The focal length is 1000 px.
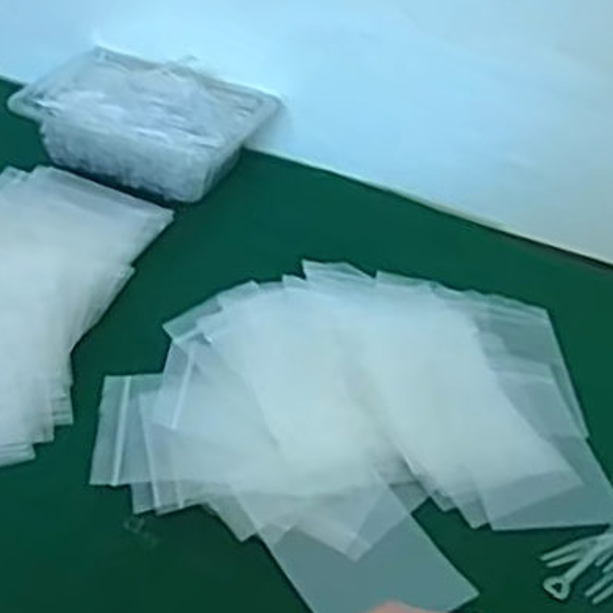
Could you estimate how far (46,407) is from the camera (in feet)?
1.831

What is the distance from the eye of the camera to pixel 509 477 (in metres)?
0.562

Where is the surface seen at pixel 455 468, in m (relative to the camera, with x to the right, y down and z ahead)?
(0.082, 0.091, 0.560)

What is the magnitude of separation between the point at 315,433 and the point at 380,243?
21.7 cm

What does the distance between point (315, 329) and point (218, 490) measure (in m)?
0.138

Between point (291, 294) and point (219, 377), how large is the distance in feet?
0.288

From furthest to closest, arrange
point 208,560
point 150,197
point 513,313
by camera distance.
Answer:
point 150,197 > point 513,313 > point 208,560

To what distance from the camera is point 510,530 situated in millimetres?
537

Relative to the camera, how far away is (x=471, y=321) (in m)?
0.646

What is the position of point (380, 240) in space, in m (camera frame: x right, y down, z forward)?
(0.053, -0.048, 0.737)

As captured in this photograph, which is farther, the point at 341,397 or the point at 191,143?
the point at 191,143

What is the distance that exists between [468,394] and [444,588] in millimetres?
135

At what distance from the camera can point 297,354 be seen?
59.9cm

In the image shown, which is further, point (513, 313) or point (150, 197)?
point (150, 197)

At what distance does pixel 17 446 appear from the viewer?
0.539 meters

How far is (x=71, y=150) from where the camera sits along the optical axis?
29.48 inches

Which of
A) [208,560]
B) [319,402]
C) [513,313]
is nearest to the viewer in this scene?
[208,560]

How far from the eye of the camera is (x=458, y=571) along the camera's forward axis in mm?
513

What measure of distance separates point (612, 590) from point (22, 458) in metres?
0.318

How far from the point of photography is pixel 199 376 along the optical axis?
56.9 cm

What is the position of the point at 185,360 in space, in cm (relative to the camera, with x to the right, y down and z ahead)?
(-7.1, 3.2, 57.5)

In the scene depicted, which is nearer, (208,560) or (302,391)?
(208,560)

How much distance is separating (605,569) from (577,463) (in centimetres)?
7.3
